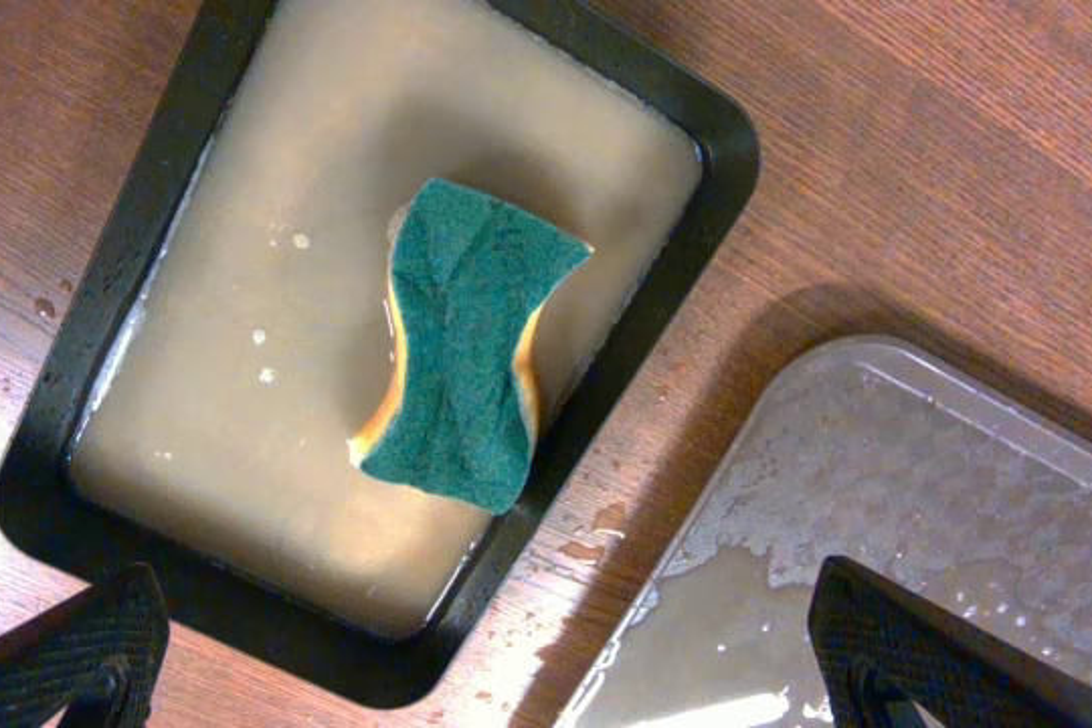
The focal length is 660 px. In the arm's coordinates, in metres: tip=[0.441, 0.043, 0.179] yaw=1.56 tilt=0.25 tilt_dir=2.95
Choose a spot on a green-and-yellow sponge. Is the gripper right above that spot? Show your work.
Green-and-yellow sponge: at (484, 259)
Where the gripper would land: (472, 368)
Gap right in the picture ~ 0.004 m
Gap up in the picture ~ 0.041 m
Picture right, in the arm's axes = (cos(yaw), sin(yaw)) = (cos(1.56), sin(1.56)) = (0.011, 1.000)
Picture up, in the arm's axes = (-sin(yaw), cos(yaw)) = (-1.000, 0.011)
Move = gap right * picture right + gap up * picture up = 0.004 * (0.011, 1.000) + 0.041 * (-1.000, 0.011) = (-0.041, 0.004) m
New position = tip + move = (0.441, 0.043) + (-0.041, 0.004) = (0.400, 0.047) m
Length of the move = sqrt((-0.041)**2 + 0.004**2) = 0.041 m
Lined up (within 0.02 m)? 0.041 >= 0.02, so no
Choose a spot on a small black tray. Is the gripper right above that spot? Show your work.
Small black tray: at (71, 534)
Where the gripper would land: (472, 368)
Gap right in the picture ~ -0.164 m
Gap up in the picture ~ -0.072 m
Picture right, in the arm's axes = (cos(yaw), sin(yaw)) = (cos(1.56), sin(1.56)) = (0.011, 1.000)
Picture up, in the arm's axes = (-sin(yaw), cos(yaw)) = (-1.000, 0.011)
Move = gap right * picture right + gap up * picture up = -0.164 * (0.011, 1.000) + (-0.072) * (-1.000, 0.011) = (0.070, -0.165) m
New position = tip + move = (0.441, 0.043) + (0.070, -0.165) = (0.511, -0.122) m
Length of the move = sqrt(0.070**2 + (-0.165)**2) = 0.179 m
Lined up (within 0.02 m)? 0.179 >= 0.02, so no
